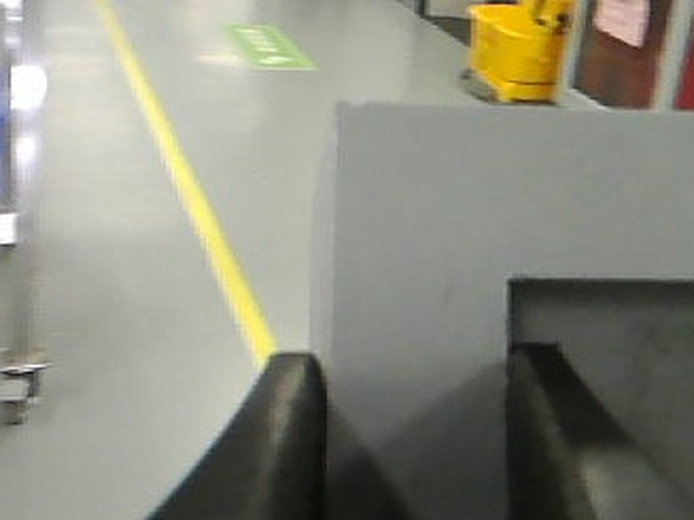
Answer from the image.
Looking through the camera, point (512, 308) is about 12 cm away.
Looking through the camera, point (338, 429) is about 12 cm away.
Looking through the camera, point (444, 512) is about 12 cm away.
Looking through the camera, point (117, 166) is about 310 cm away.
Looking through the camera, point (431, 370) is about 12 cm away.
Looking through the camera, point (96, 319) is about 230 cm away.
